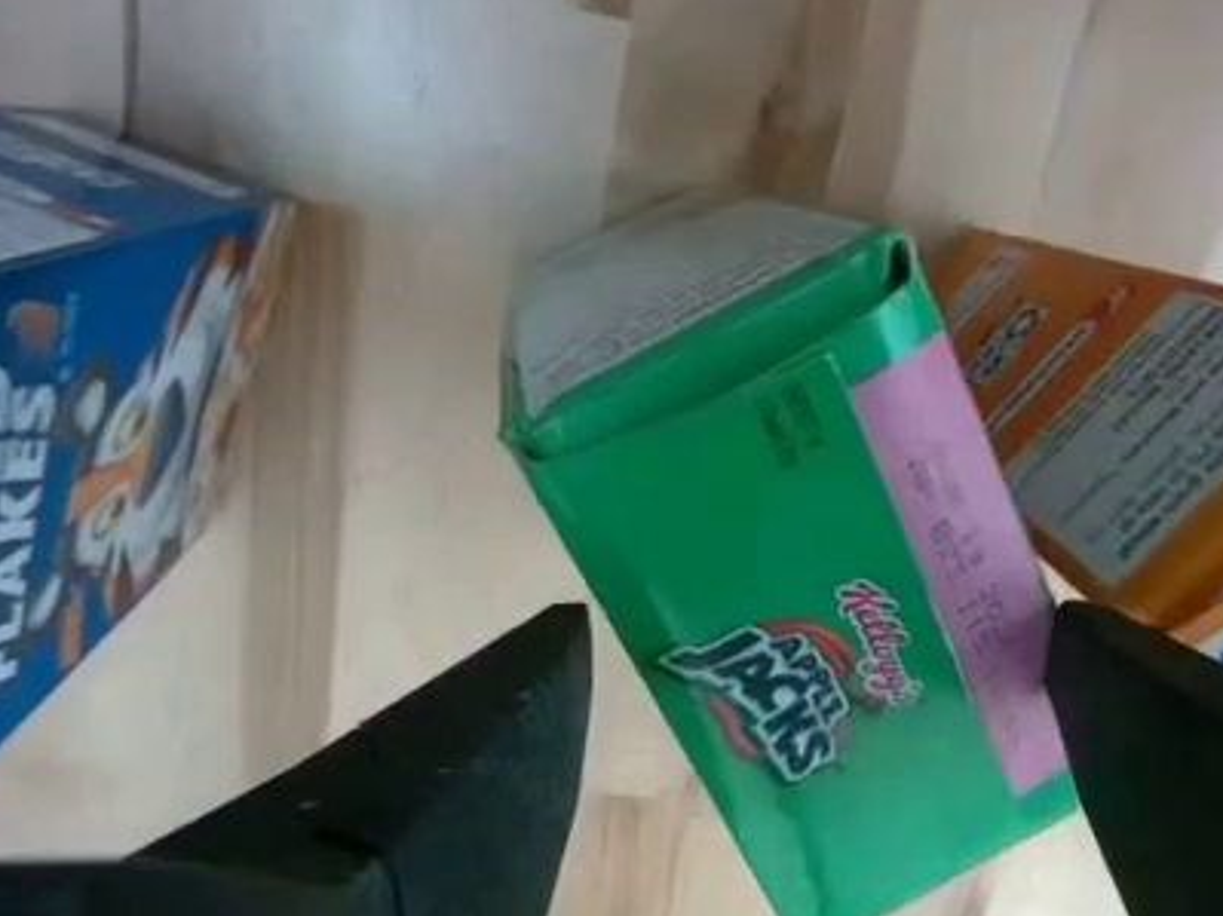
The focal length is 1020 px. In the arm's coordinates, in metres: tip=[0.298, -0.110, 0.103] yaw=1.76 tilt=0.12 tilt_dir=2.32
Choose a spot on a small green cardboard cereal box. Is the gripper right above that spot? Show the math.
Small green cardboard cereal box: at (804, 568)
Spot straight below the gripper: (848, 662)
Offset right in the image ≈ -0.006 m
Offset up in the image ≈ 0.014 m
Image right, in the arm's axes = (cos(yaw), sin(yaw)) = (cos(1.76), sin(1.76)) = (-0.188, 0.982)
Image up, in the arm's axes = (-sin(yaw), cos(yaw)) = (-0.982, -0.188)
Move = offset right · image right + offset up · image up = -0.006 · (-0.188, 0.982) + 0.014 · (-0.982, -0.188) = (-0.013, -0.009) m
New position = tip + move = (0.298, -0.110) + (-0.013, -0.009) = (0.285, -0.119) m
Length of the move = √((-0.013)² + (-0.009)²) = 0.016 m
Lined up (within 0.02 m)? 0.016 < 0.02, so yes
